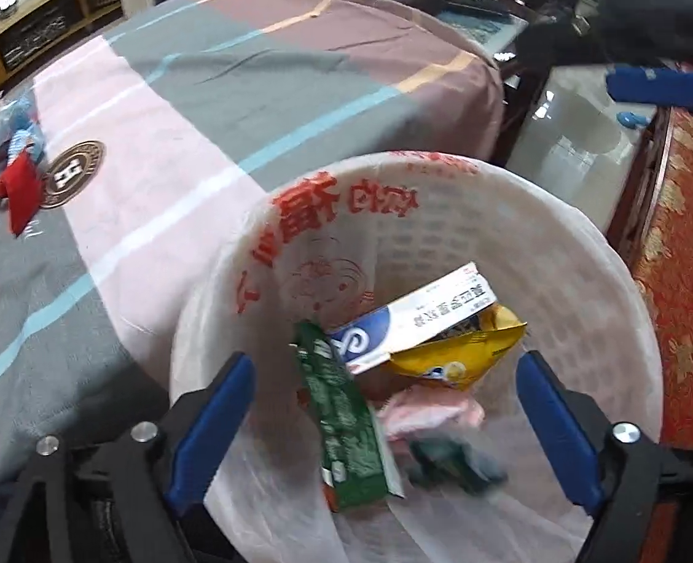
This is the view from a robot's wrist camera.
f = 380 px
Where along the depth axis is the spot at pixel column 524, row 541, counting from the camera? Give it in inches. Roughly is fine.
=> Approx. 6 inches
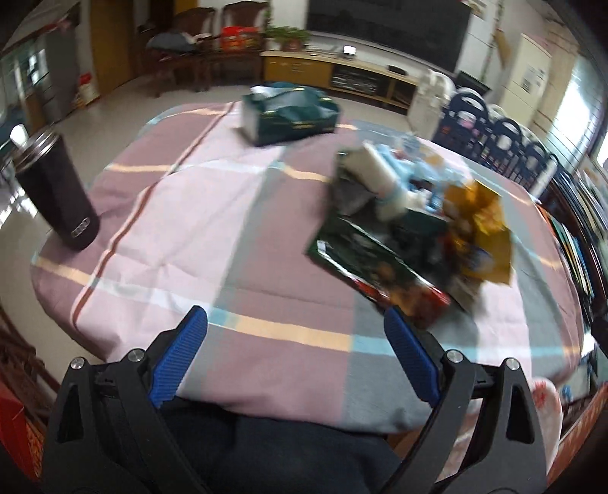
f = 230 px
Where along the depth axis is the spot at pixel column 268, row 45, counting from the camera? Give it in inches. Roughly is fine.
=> Approx. 64 inches
